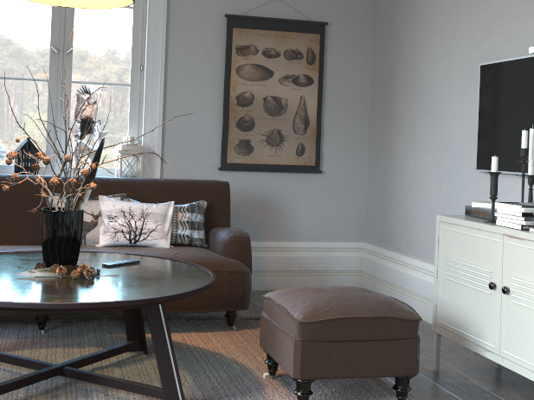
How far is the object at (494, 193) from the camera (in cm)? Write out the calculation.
Endpoints: (494, 155), (494, 222)
Real size: about 30.2 cm
Size in pixels = 222 - 155 = 67 px
Focal length: about 770 px
Depth = focal length * real size / size in pixels = 770 * 30.2 / 67 = 347.1 cm
